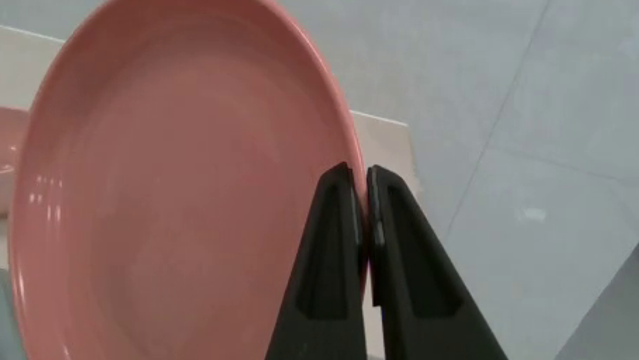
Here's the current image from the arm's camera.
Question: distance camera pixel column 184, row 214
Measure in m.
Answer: About 0.170 m.

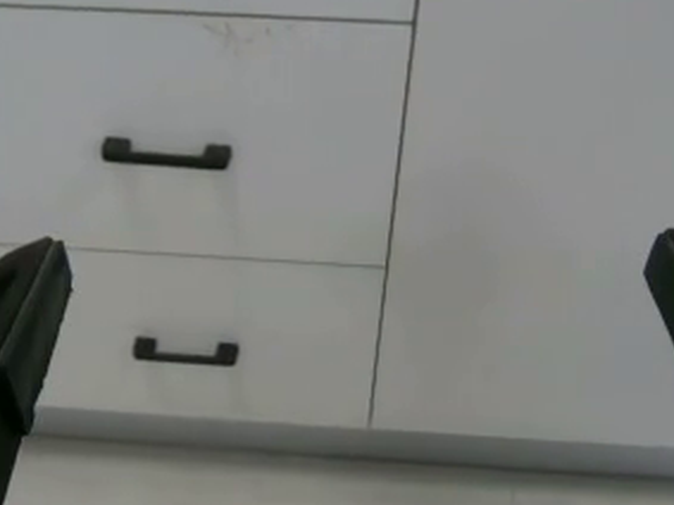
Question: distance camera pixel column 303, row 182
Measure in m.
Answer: About 0.662 m.

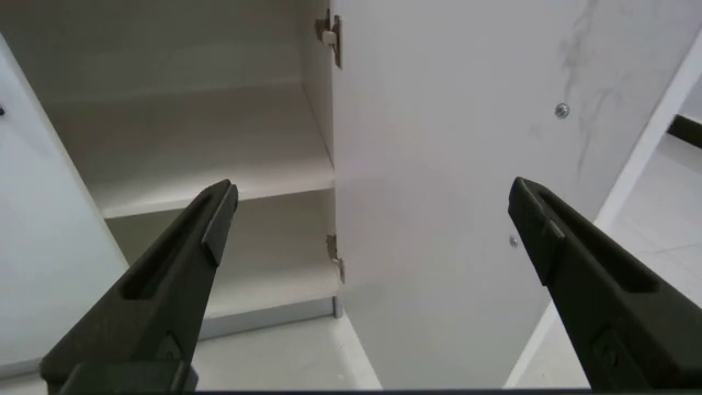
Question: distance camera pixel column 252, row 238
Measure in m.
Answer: About 0.849 m.

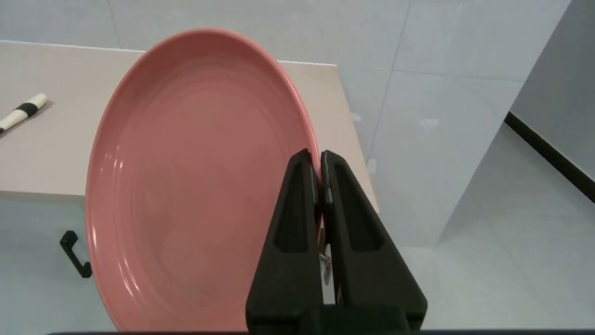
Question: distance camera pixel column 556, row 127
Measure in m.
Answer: About 1.644 m.

